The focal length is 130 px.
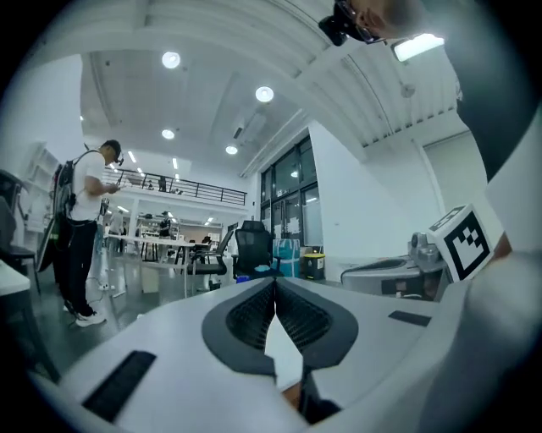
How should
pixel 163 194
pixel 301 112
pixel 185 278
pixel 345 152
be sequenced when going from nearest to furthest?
1. pixel 185 278
2. pixel 345 152
3. pixel 301 112
4. pixel 163 194

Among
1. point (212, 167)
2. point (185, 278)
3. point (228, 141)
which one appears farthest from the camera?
point (212, 167)

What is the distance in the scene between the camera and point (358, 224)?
7.163ft

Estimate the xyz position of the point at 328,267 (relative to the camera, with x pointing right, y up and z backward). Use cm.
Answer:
(121.0, -112.3, -247.7)

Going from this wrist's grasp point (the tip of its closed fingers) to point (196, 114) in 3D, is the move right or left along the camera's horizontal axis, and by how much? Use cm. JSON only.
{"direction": "left", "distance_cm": 282.4}

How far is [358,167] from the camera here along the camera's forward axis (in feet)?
7.364

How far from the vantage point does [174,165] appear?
5.147 m

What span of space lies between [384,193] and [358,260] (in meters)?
1.296

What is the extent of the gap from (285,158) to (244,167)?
2732 mm

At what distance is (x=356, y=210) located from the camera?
2244 mm

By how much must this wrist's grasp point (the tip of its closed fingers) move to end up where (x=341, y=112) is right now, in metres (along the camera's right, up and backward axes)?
(1.040, 1.580, -1.347)

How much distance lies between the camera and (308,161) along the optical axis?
3951mm

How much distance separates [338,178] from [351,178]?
332 mm

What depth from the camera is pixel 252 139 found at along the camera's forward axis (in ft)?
15.862

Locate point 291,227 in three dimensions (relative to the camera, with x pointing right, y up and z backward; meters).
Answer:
(0.665, -0.418, -4.100)

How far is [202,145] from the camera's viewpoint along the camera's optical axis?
5224 millimetres

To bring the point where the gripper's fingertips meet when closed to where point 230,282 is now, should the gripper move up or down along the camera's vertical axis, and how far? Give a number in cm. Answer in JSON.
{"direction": "down", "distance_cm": 126.5}

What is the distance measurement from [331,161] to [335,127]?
143.6 centimetres

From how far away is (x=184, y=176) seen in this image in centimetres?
542.3

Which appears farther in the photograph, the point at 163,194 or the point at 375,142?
the point at 163,194

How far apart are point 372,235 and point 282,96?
459.6 cm

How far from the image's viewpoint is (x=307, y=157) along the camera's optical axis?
157.35 inches

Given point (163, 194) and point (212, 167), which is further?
point (212, 167)

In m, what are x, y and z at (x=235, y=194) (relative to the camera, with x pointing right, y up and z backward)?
(-1.883, 1.097, -6.457)

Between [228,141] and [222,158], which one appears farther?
[222,158]

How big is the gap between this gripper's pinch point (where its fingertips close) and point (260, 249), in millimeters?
1707

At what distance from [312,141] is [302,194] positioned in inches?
63.95
